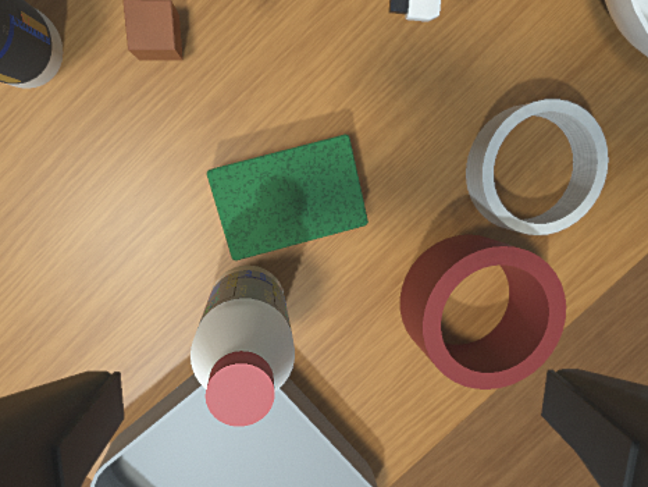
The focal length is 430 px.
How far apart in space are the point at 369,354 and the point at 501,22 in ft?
0.836

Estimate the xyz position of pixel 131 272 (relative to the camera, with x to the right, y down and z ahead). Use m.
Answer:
(-0.136, 0.020, 0.300)

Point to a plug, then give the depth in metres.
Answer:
(416,4), 0.290 metres

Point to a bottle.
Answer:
(244,345)

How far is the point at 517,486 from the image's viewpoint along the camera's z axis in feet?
3.731

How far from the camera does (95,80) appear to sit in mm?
275

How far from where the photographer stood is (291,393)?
0.310 m

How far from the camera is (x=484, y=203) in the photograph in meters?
0.311

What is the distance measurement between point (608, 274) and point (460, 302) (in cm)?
12.3

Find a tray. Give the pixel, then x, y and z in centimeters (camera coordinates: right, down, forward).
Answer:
(234, 468), at (-7.1, 17.7, 33.5)

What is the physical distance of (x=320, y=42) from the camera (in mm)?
292

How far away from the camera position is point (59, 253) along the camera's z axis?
290 millimetres

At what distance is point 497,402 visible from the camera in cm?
108.2

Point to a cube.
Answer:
(153, 29)

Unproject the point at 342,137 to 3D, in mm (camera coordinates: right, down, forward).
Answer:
(11, -67, 279)

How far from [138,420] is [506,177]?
1.075 ft

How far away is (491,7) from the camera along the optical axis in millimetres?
305

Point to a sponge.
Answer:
(288, 196)
